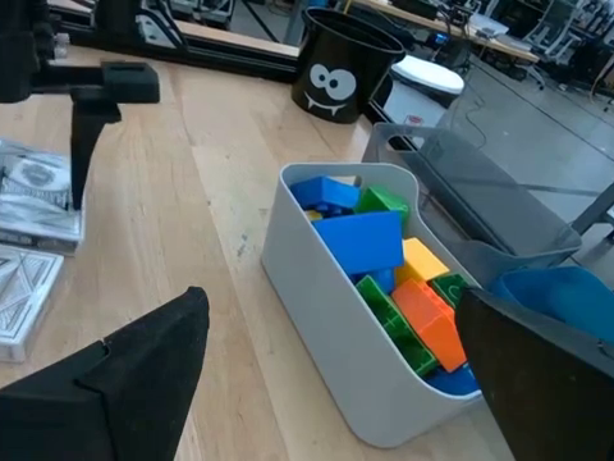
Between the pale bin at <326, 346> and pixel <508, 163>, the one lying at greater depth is pixel <508, 163>.
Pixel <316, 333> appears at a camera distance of 27.4cm.
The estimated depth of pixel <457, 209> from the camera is 50.2cm.
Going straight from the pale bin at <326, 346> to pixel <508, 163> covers 343.7cm.
